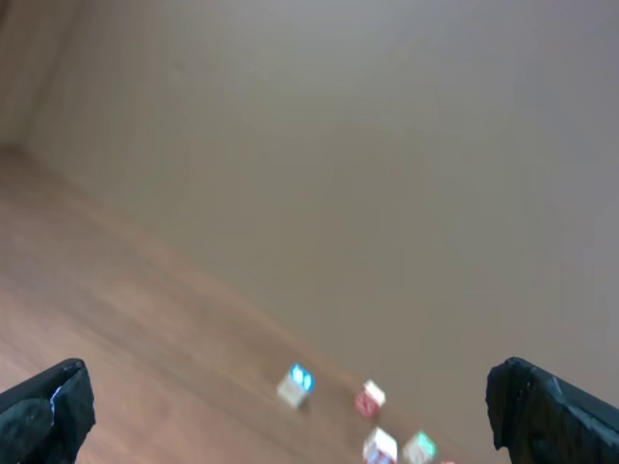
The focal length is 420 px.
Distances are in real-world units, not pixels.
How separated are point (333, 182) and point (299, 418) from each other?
32.0 cm

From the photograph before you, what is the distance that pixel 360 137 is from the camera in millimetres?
595

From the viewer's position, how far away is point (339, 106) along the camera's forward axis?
0.59 meters

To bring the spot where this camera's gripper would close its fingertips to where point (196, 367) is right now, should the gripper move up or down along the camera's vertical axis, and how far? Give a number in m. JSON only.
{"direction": "down", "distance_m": 0.117}

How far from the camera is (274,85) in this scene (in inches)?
23.47

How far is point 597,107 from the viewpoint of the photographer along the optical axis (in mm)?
551

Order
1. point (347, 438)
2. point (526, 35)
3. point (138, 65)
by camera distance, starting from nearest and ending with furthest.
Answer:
point (347, 438) < point (526, 35) < point (138, 65)

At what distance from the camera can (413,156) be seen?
0.59 meters

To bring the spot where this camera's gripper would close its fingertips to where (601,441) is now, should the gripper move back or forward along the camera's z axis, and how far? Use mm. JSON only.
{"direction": "back", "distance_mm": 30}

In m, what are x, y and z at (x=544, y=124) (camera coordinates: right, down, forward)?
(0.313, -0.143, 0.562)

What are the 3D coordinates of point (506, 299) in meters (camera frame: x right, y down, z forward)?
(0.286, 0.099, 0.616)

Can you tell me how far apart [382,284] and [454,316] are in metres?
0.12

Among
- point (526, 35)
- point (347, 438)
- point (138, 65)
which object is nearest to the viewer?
point (347, 438)

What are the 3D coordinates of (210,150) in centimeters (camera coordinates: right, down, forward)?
(-14.9, -12.3, 62.6)

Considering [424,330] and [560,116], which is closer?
[560,116]

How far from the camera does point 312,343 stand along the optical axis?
0.67m

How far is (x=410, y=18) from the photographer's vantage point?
0.56m

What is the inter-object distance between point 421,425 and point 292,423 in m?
0.27

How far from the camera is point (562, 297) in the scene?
0.60 m

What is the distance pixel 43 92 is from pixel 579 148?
78.9 cm

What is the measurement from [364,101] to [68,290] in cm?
44.0

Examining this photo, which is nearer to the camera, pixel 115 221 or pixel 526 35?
pixel 526 35

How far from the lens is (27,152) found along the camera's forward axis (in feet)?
2.14

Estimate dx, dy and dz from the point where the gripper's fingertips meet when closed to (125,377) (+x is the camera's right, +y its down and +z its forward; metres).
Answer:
(-0.171, 0.104, 0.295)

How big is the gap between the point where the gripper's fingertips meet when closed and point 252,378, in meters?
0.44

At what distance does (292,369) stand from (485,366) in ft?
1.04

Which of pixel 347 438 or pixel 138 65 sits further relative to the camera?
pixel 138 65
